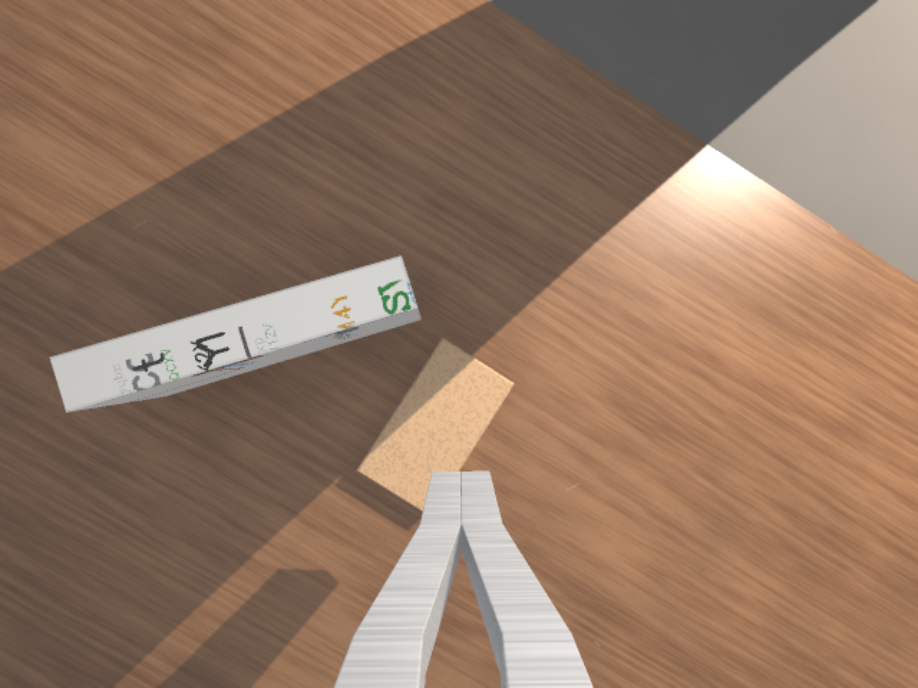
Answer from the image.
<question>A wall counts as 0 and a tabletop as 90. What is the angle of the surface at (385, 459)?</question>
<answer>90 degrees</answer>
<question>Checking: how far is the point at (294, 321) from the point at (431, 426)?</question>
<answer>7 centimetres</answer>
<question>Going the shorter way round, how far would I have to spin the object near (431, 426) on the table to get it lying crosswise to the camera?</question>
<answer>57 degrees</answer>
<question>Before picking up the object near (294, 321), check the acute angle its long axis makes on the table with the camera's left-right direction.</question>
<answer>17 degrees</answer>
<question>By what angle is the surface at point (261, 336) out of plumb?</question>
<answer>90 degrees</answer>
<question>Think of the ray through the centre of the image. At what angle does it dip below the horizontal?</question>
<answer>86 degrees</answer>
